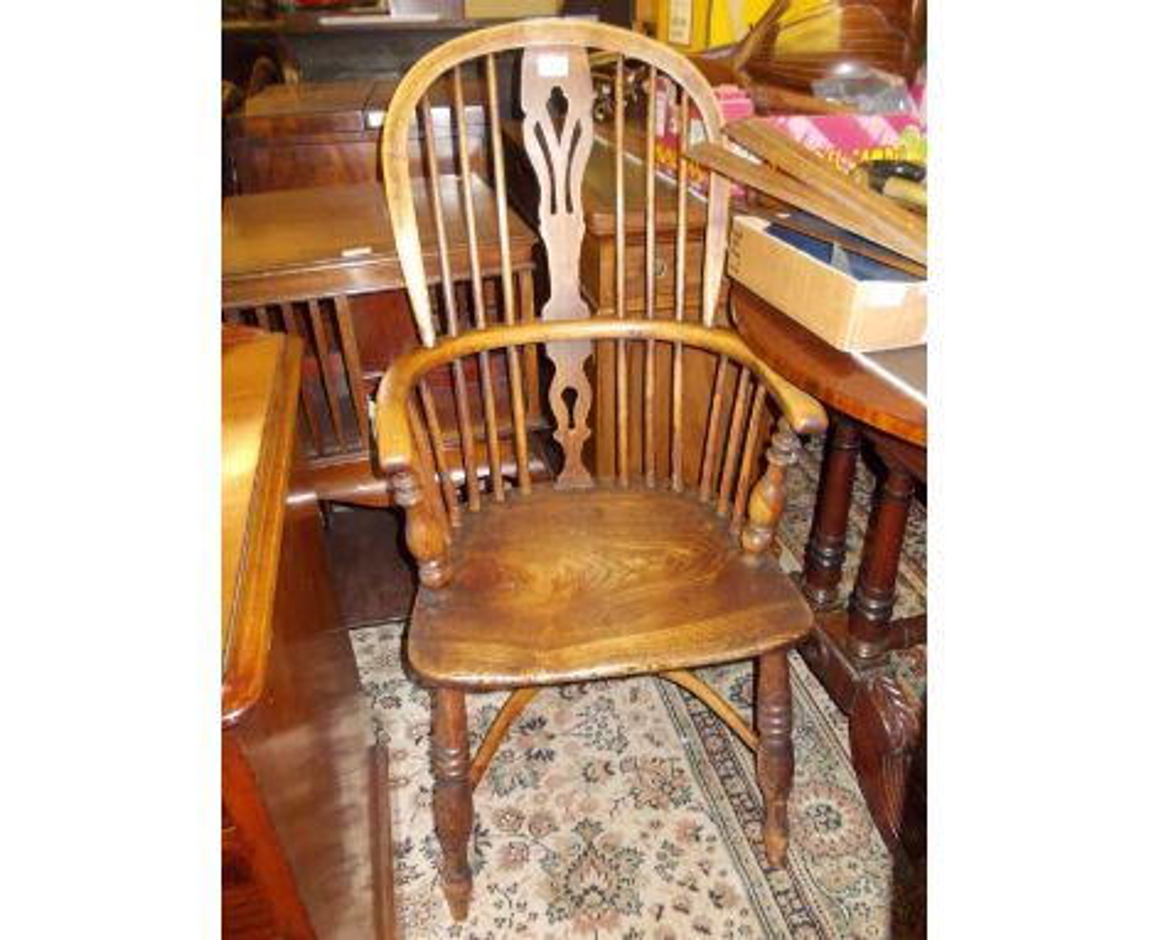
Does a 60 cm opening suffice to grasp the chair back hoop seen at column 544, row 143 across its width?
yes
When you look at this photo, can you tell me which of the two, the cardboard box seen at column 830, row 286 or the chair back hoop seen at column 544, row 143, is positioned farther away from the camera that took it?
Out of the cardboard box seen at column 830, row 286 and the chair back hoop seen at column 544, row 143, the one further from the camera is the chair back hoop.
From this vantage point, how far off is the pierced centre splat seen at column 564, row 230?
From where the picture was taken, the pierced centre splat seen at column 564, row 230 is about 150.6 cm away.
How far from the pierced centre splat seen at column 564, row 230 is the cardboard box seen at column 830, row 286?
The distance separating the cardboard box seen at column 830, row 286 and the pierced centre splat seen at column 564, row 230 is roughly 40.6 cm.
